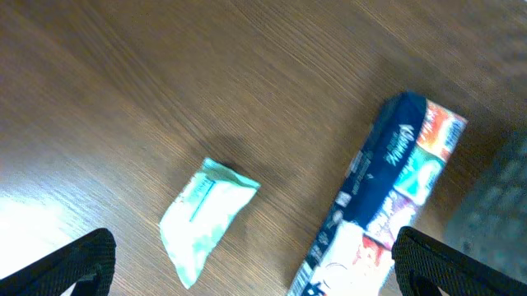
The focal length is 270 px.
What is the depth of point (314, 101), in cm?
33.4
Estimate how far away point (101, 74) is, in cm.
33.0
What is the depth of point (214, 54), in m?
0.335
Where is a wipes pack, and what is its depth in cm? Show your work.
Position in the image: (218, 191)
Endpoints: (171, 260), (232, 170)
Size in pixels = √((232 - 171)² + (260 - 170)²) = 109 px
Physical size ≈ 11.6 cm
Depth = focal length · physical size / size in pixels = 270 · 11.6 / 109 = 28.7 cm
